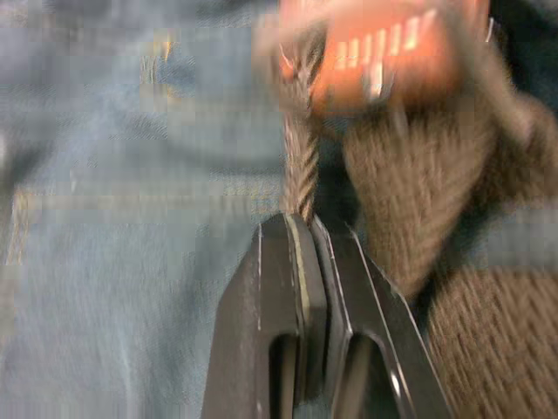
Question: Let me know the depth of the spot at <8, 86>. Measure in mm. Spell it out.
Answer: Two hundred seven millimetres.

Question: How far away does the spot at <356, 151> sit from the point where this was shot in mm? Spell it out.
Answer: Eighty-eight millimetres.

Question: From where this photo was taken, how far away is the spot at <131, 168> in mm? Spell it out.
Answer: One hundred sixty-nine millimetres.

